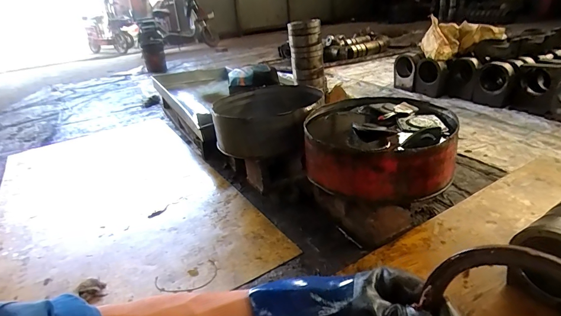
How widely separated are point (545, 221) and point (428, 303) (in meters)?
0.83

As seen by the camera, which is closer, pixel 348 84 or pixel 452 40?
pixel 452 40

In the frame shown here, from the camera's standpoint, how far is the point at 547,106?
6.223 feet

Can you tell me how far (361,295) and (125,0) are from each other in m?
2.69

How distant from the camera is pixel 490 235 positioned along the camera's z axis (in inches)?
45.96

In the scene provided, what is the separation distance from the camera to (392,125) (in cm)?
123.6

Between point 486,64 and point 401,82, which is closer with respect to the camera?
point 486,64

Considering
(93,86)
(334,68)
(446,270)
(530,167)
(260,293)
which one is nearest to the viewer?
(446,270)

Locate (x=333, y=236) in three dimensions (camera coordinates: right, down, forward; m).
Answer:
(0.200, 0.297, 1.294)

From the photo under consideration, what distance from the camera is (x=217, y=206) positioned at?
144.8 centimetres

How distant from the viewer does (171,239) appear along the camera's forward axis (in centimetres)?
130.0

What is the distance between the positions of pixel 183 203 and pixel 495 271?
3.844ft

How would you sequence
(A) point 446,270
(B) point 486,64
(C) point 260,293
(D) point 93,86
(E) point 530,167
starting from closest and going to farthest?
(A) point 446,270
(C) point 260,293
(E) point 530,167
(B) point 486,64
(D) point 93,86

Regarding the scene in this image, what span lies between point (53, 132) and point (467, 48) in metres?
2.60

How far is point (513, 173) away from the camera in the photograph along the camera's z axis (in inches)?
58.21

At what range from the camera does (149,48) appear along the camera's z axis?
2602 millimetres

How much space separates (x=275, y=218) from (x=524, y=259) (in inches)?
45.18

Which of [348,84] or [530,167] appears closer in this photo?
[530,167]

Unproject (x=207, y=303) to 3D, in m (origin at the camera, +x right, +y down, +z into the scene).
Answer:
(-0.079, 0.158, 0.371)

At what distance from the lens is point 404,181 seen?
41.70 inches

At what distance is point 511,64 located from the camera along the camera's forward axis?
2.03 meters

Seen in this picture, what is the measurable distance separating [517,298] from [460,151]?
83.6cm

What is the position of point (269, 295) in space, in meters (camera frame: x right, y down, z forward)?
(-0.012, 0.151, 0.375)
